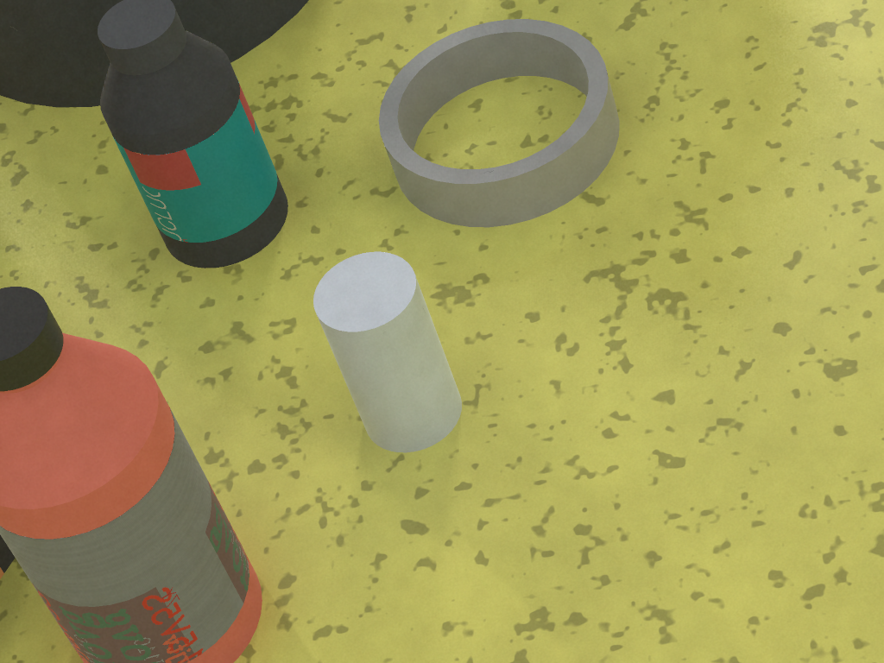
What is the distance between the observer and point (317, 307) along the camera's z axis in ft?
2.57

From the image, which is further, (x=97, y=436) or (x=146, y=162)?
(x=146, y=162)

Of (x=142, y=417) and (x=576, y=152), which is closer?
(x=142, y=417)

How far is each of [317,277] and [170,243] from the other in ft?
0.21

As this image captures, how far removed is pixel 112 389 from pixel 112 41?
0.612 ft

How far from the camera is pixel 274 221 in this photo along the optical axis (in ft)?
2.97

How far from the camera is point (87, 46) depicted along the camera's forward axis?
96.1 centimetres

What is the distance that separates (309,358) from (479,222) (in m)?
0.09

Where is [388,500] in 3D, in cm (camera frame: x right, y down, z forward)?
(-1.9, 5.9, 80.7)

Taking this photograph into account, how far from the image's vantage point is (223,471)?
834mm

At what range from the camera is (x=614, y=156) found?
89.2 cm

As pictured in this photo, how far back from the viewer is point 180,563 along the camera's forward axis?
28.96 inches

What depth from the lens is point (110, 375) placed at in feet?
2.31

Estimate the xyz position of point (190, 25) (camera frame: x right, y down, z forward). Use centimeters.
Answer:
(-10.5, -12.8, 96.3)

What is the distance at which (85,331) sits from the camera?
89.9 centimetres

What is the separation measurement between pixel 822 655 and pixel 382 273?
0.20m

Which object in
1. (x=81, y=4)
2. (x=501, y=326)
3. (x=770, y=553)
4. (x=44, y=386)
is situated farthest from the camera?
(x=81, y=4)

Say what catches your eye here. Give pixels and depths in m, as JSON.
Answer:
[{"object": "cylinder", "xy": [388, 350], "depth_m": 0.779}]
